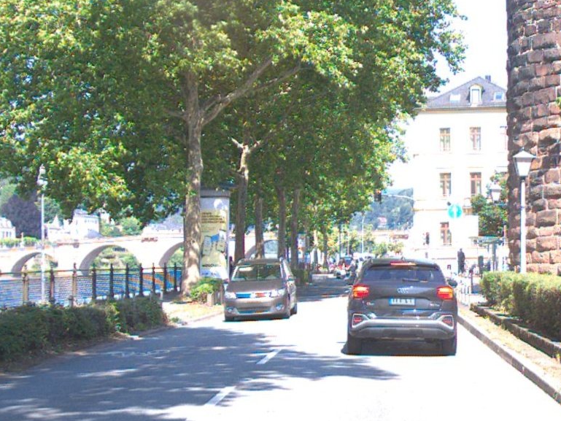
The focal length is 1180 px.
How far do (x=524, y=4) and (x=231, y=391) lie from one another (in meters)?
29.2

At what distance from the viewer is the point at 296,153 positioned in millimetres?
69566

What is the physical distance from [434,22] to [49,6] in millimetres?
13731

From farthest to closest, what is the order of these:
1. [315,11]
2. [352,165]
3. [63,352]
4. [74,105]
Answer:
1. [352,165]
2. [315,11]
3. [74,105]
4. [63,352]

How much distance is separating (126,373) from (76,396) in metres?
3.22

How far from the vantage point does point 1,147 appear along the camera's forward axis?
3911cm

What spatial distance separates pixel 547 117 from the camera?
38.8 metres

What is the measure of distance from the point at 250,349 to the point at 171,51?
2148cm

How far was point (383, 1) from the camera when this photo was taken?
3929cm

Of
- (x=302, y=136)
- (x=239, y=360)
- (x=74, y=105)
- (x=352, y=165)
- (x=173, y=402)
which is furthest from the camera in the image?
(x=352, y=165)

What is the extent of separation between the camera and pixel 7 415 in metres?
12.4

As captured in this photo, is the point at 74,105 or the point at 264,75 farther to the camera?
the point at 264,75

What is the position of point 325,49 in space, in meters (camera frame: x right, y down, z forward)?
(1.45, -5.00, 38.63)

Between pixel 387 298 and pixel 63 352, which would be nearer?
pixel 387 298

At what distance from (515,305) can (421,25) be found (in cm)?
2032

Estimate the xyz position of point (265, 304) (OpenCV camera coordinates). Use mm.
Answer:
(-380, 2411, 31933)

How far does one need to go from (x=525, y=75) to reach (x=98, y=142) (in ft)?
46.9

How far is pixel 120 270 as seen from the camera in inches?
1760

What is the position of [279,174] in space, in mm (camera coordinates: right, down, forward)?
(-58, -1891, 66768)

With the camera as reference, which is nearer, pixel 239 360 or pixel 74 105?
pixel 239 360

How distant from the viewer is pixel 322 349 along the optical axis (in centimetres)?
2017

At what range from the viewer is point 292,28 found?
36.6 meters

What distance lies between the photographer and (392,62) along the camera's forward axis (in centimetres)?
4148
